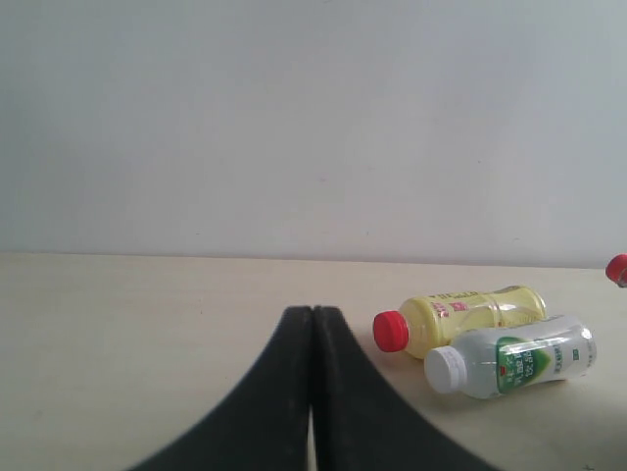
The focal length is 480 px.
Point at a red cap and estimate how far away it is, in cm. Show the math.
Pixel: (390, 331)
Edges: (390, 311), (390, 351)
Size in pixels = 351 - 311 = 40 px
Real size ≈ 4.0 cm
Depth = focal length * real size / size in pixels = 480 * 4.0 / 40 = 48.0 cm
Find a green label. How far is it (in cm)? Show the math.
Pixel: (521, 362)
Edges: (522, 340), (524, 385)
Size in pixels = sqrt((524 - 522)^2 + (385 - 340)^2) = 45 px
Real size ≈ 4.1 cm
Depth = focal length * real size / size in pixels = 480 * 4.1 / 45 = 43.7 cm
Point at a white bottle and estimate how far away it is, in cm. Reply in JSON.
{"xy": [486, 363], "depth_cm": 43.6}
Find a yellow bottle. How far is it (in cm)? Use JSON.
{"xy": [427, 321], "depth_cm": 48.9}
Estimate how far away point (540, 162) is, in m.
0.74
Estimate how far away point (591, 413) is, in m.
0.46
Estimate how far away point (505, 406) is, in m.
0.46
